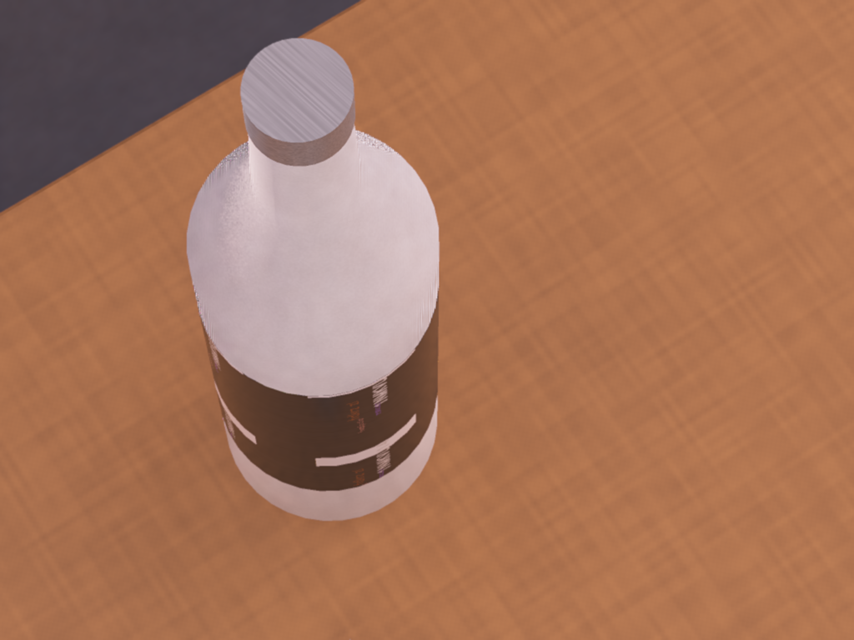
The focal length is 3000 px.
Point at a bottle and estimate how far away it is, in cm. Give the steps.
Pixel: (318, 294)
Edge pixels: (192, 279), (438, 279)
Apparent size = 438 - 192 = 246 px
Actual size ~ 7.4 cm
Depth = focal length * actual size / apparent size = 3000 * 7.4 / 246 = 90.2 cm
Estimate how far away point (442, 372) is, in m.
1.08
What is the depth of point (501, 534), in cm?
106.5
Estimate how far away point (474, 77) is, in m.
1.12
